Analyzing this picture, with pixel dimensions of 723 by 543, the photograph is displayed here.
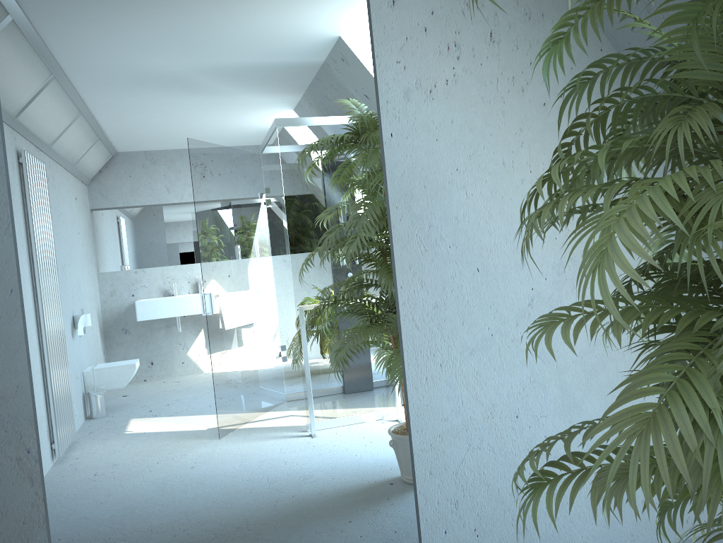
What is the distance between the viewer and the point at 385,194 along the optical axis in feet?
6.65

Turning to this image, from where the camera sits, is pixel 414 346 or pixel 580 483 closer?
pixel 580 483

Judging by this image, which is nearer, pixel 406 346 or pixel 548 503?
pixel 548 503

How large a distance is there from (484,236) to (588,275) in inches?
49.6

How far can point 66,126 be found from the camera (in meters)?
1.78

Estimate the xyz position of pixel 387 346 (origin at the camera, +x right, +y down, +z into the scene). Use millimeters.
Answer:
(86, 244, 2035)

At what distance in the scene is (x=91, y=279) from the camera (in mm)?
1802

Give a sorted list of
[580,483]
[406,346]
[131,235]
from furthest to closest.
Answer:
[406,346] > [131,235] > [580,483]

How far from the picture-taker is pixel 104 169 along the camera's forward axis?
1.81 metres

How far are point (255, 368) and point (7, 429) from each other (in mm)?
695

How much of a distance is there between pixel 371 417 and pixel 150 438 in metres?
0.68

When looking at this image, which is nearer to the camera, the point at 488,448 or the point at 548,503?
the point at 548,503

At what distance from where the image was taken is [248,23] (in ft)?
6.28

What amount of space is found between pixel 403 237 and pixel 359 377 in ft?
1.54

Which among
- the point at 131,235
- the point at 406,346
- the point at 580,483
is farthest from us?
the point at 406,346

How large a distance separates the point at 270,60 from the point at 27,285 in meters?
0.97

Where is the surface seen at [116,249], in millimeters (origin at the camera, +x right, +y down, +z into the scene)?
(-711, -63, 1819)

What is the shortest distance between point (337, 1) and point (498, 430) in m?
1.50

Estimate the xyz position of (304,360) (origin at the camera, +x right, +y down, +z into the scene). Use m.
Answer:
(-0.18, 0.28, 1.96)

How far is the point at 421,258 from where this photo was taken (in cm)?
205

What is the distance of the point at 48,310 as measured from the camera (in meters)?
1.77

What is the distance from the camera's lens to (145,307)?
6.04ft

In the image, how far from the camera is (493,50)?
2107 millimetres
